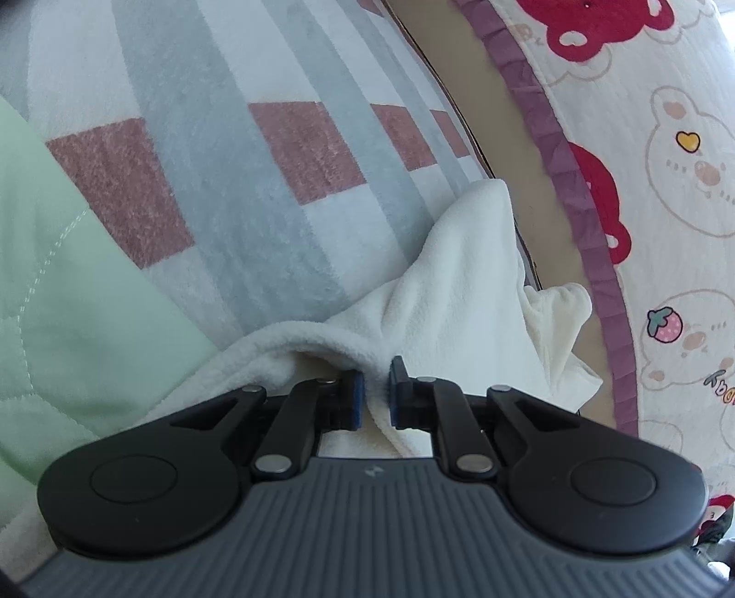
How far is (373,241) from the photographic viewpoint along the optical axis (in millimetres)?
214

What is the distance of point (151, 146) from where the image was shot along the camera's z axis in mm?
117

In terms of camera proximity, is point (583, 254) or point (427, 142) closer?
point (427, 142)

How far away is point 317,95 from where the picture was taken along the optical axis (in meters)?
0.213

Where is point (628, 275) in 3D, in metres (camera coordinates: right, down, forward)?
(0.389, -0.019, 0.419)

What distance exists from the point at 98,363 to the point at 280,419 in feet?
0.193

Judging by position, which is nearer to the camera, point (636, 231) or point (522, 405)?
point (522, 405)

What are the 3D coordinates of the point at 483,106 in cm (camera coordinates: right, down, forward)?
(16.4, -26.4, 43.8)

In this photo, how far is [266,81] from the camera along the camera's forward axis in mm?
180

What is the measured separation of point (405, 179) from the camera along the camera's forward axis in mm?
267

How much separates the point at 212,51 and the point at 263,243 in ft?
0.407

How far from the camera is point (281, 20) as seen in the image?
0.207 m

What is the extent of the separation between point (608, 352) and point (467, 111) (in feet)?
1.465

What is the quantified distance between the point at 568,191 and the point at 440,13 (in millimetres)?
330

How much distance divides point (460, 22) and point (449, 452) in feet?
1.802

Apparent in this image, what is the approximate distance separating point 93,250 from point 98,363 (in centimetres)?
3.3

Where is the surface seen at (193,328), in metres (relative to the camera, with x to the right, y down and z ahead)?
(-0.059, 0.013, 0.106)

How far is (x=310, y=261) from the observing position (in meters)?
0.170

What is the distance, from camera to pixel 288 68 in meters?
0.199

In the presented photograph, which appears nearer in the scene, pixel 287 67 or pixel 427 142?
pixel 287 67

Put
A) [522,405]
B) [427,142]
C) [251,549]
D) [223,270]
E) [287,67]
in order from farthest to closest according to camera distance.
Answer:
[427,142], [287,67], [223,270], [522,405], [251,549]

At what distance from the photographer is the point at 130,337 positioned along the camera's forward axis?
0.287ft

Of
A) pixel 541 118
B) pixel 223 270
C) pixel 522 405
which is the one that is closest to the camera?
pixel 522 405
